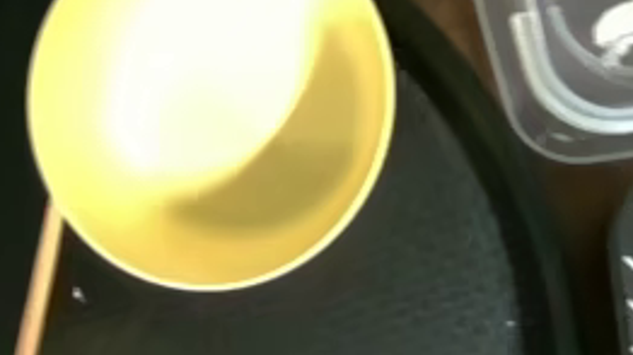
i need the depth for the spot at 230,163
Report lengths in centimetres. 28.4 cm or so.
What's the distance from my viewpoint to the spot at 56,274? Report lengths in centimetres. Maybe 30.3 cm.
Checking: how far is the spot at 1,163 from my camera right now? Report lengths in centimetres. Roughly 30.7 cm from the viewpoint.
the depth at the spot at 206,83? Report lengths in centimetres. Looks like 28.3 cm.
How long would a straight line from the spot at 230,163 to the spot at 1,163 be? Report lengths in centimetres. It comes to 10.0 cm.
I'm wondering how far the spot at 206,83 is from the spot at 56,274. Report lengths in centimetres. Approximately 9.8 cm.
